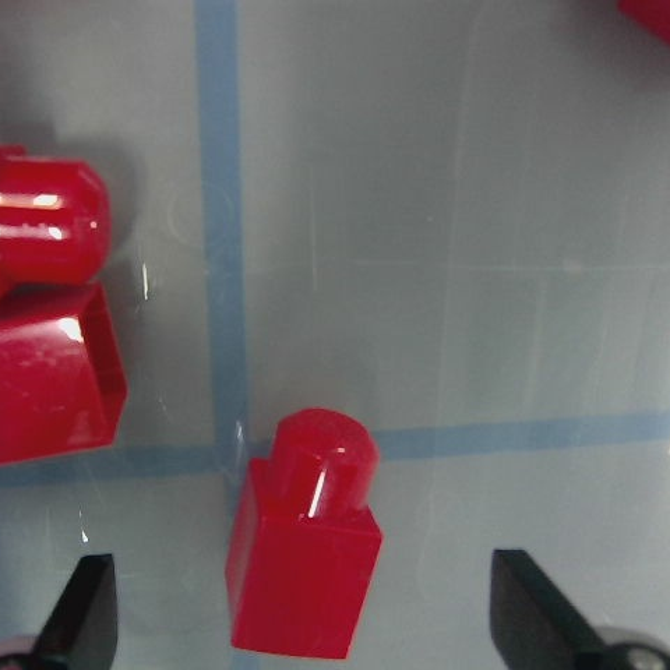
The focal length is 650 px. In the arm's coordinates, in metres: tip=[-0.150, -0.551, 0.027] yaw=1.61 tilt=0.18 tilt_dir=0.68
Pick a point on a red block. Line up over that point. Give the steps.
Red block: at (11, 383)
Spot straight below the gripper: (299, 569)
Gap right in the picture: about -0.061 m
Gap up in the picture: about 0.054 m
Picture right, in the arm's axes = (cos(yaw), sin(yaw)) = (cos(1.61), sin(1.61)) = (-0.039, 0.999)
Picture up, in the arm's axes = (-sin(yaw), cos(yaw)) = (-0.999, -0.039)
Move = gap right * picture right + gap up * picture up = -0.061 * (-0.039, 0.999) + 0.054 * (-0.999, -0.039) = (-0.052, -0.063) m
New position = tip + move = (-0.150, -0.551) + (-0.052, -0.063) = (-0.202, -0.614) m
Distance to move = sqrt((-0.052)^2 + (-0.063)^2) = 0.082 m
Lined up to begin with (within 0.02 m)? 0.082 >= 0.02, so no
